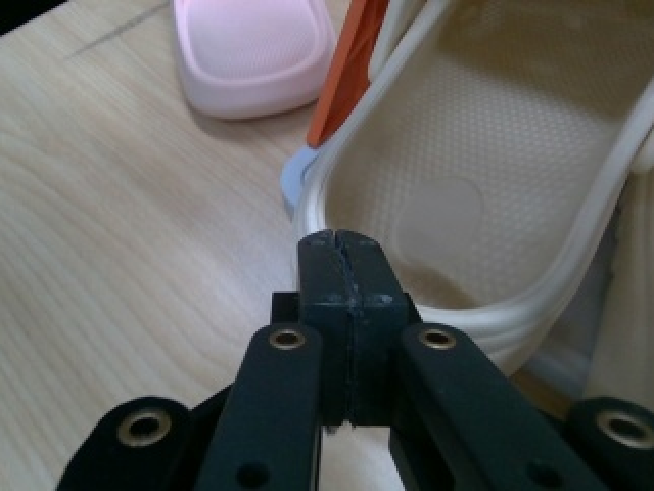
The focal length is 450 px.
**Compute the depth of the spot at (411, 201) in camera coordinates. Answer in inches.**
6.1

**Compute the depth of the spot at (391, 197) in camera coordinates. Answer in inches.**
6.1

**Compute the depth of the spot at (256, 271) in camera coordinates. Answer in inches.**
7.3

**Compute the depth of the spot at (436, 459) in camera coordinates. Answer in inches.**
2.6

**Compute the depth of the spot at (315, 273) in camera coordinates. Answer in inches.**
3.5

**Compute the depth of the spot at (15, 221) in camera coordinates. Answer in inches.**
8.2

